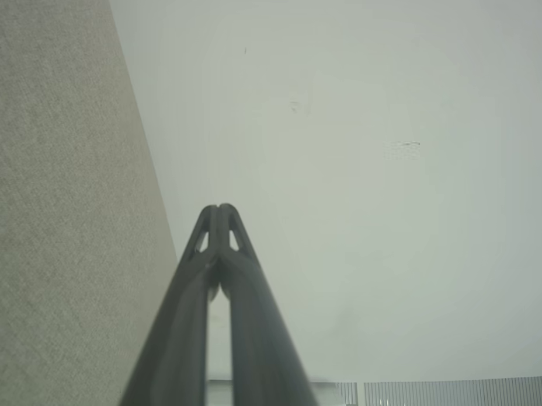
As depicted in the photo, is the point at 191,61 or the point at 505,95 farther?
the point at 505,95

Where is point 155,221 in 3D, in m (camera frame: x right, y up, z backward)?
(-0.164, -0.026, -0.394)

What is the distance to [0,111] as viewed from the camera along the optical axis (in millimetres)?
139

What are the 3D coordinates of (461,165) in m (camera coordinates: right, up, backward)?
(0.436, 0.088, -0.712)

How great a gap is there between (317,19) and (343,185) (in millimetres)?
357

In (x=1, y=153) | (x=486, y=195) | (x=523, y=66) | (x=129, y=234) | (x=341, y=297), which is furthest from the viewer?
(x=341, y=297)

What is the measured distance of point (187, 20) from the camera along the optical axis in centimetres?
46.5

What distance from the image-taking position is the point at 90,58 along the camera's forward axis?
0.238 meters

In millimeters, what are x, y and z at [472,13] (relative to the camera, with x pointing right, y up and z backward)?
(352, 333, -519)

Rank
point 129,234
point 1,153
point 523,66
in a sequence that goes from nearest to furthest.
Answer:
point 1,153 → point 129,234 → point 523,66

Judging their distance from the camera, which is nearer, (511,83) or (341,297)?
(511,83)

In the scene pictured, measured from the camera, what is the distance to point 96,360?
228 mm

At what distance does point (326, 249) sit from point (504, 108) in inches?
19.80

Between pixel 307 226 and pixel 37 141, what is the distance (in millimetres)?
657

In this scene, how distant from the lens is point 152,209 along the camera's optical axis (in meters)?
0.381

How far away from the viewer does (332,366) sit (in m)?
1.214

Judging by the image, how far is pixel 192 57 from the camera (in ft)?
1.639

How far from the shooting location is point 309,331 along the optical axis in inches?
41.67

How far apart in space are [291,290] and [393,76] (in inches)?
25.33

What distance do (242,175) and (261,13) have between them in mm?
321

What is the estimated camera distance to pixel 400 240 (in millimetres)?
833

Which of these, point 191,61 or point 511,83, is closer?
point 191,61

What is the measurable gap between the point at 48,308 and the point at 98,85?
20.2 cm
